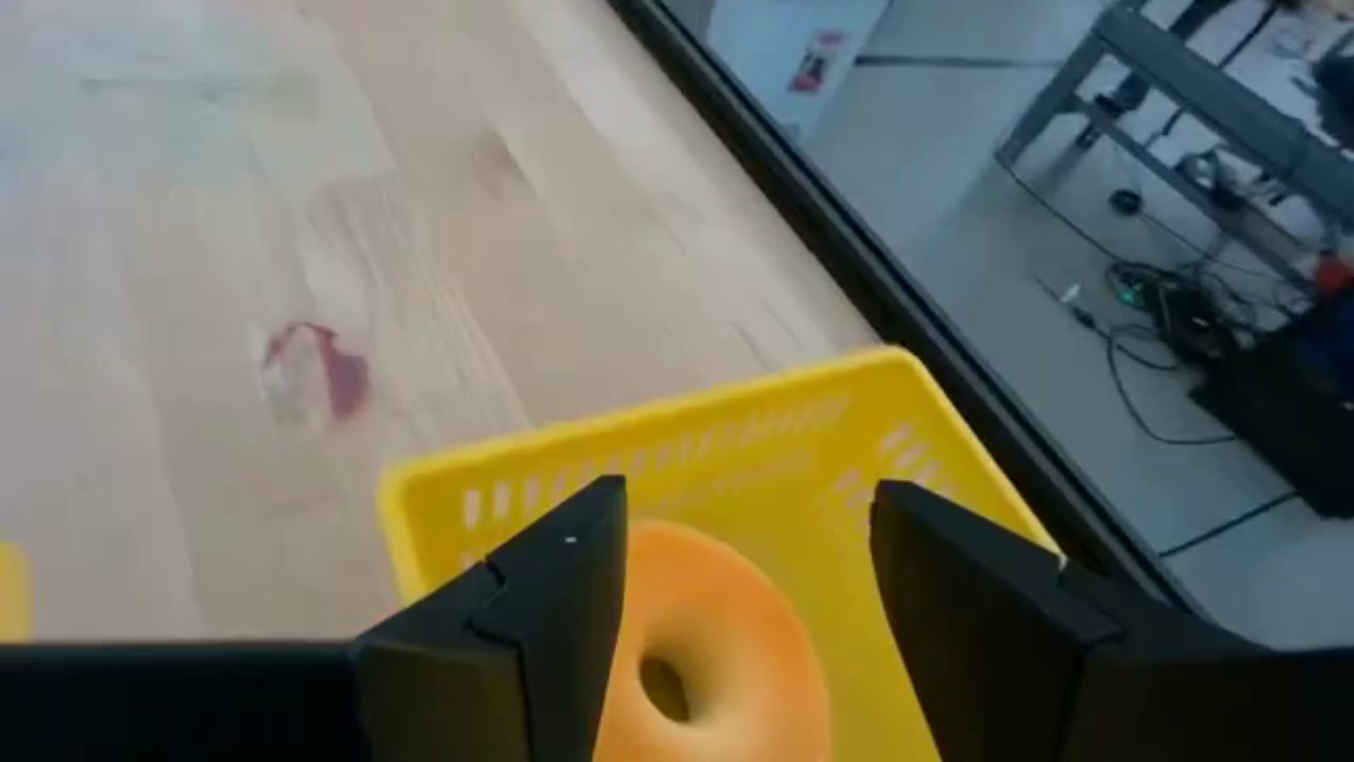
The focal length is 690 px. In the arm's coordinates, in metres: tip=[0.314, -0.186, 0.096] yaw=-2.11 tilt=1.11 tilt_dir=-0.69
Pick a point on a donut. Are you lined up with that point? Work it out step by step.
Donut: pixel (716, 688)
Where the gripper would land if lowered vertically: (638, 659)
Gap right in the image ≈ 0.020 m
Gap up in the image ≈ -0.004 m
Image right, in the arm's axes = (cos(yaw), sin(yaw)) = (cos(-2.11), sin(-2.11)) = (-0.513, -0.858)
Image up, in the arm's axes = (-sin(yaw), cos(yaw)) = (0.858, -0.513)
Move = gap right × image right + gap up × image up = 0.020 × (-0.513, -0.858) + (-0.004) × (0.858, -0.513) = (-0.014, -0.015) m
Target = tip + move = (0.314, -0.186) + (-0.014, -0.015) = (0.300, -0.201) m
Distance to move = √((-0.014)² + (-0.015)²) = 0.021 m
Lined up (within 0.02 m)? 0.021 ≥ 0.02, so no
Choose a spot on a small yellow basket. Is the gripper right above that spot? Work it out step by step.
Small yellow basket: pixel (754, 458)
Where the gripper would land if lowered vertically: (638, 659)
Gap right in the image ≈ 0.031 m
Gap up in the image ≈ 0.061 m
Image right, in the arm's axes = (cos(yaw), sin(yaw)) = (cos(-2.11), sin(-2.11)) = (-0.513, -0.858)
Image up, in the arm's axes = (-sin(yaw), cos(yaw)) = (0.858, -0.513)
Move = gap right × image right + gap up × image up = 0.031 × (-0.513, -0.858) + 0.061 × (0.858, -0.513) = (0.036, -0.058) m
Target = tip + move = (0.314, -0.186) + (0.036, -0.058) = (0.350, -0.244) m
Distance to move = √(0.036² + (-0.058)²) = 0.068 m
Lined up (within 0.02 m)? 0.068 ≥ 0.02, so no
